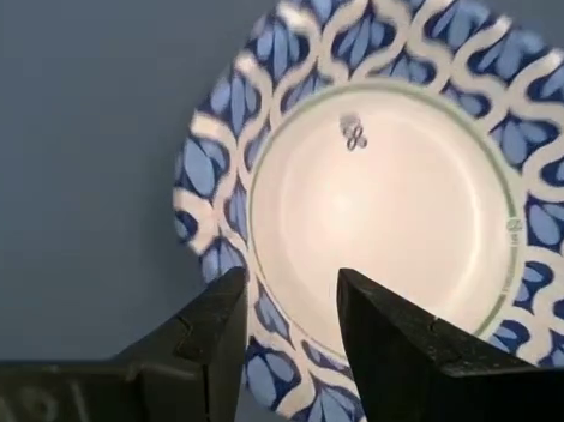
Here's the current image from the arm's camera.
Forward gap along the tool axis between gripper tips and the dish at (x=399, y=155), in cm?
7.9 centimeters
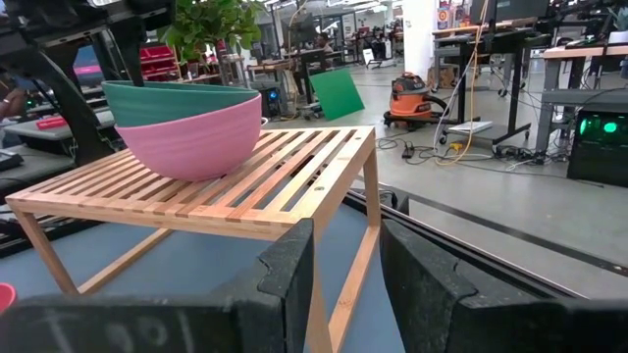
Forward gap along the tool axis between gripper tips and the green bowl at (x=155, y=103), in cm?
20.4 centimeters
